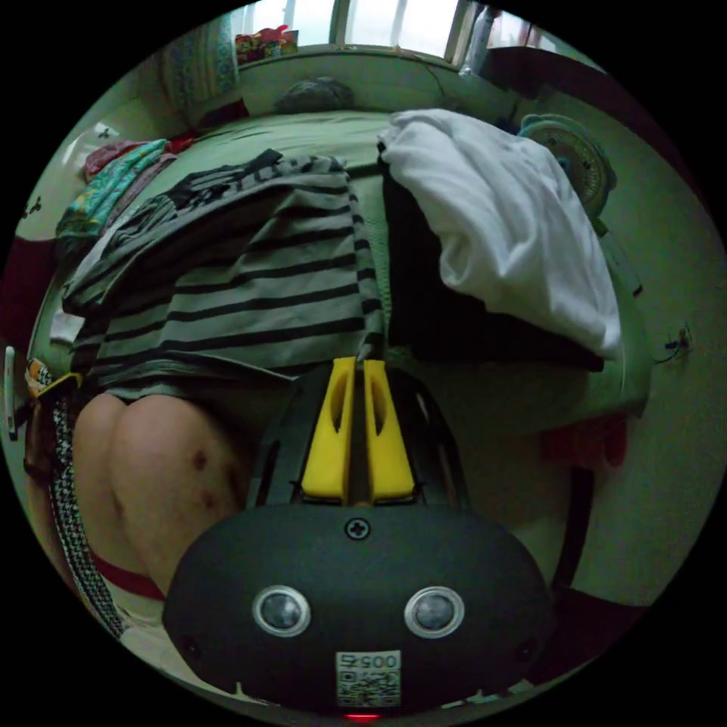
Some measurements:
**Question:** What is the distance between the camera and the surface at column 513, row 269?
a. 0.099m b. 0.045m
**Answer:** b.

**Question:** Depth reading at the surface at column 545, row 388?
a. 0.203m b. 0.122m c. 0.044m d. 0.073m
**Answer:** a.

**Question:** Compare the surface at column 382, row 235 with the surface at column 520, row 341: which one is closer to the camera?
a. the surface at column 382, row 235 b. the surface at column 520, row 341
**Answer:** b.

**Question:** Range to the surface at column 303, row 455?
a. 0.320m b. 0.068m c. 0.114m d. 0.191m
**Answer:** b.

**Question:** What's nearer the camera in this picture, the surface at column 212, row 288 or the surface at column 521, row 338?
a. the surface at column 212, row 288 b. the surface at column 521, row 338
**Answer:** b.

**Question:** Please determine how far apart the surface at column 545, row 388 and the surface at column 382, row 235 are.
a. 0.063m b. 0.275m c. 0.132m
**Answer:** b.

